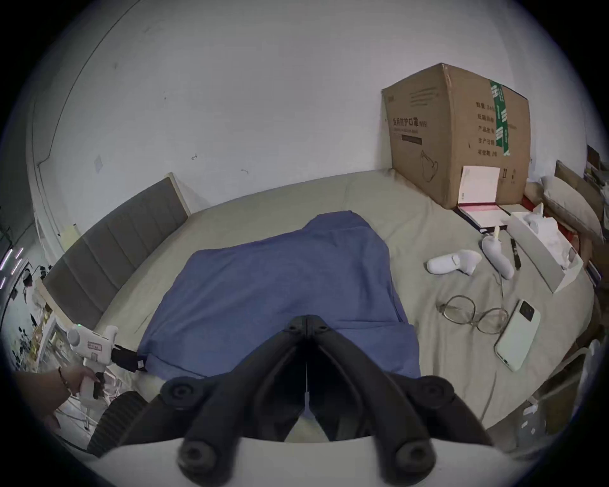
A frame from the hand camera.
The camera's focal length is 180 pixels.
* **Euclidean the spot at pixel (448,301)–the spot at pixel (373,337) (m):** 0.168
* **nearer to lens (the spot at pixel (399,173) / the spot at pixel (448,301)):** spot at pixel (448,301)
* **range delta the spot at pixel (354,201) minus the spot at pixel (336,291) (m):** 0.328
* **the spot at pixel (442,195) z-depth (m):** 0.508
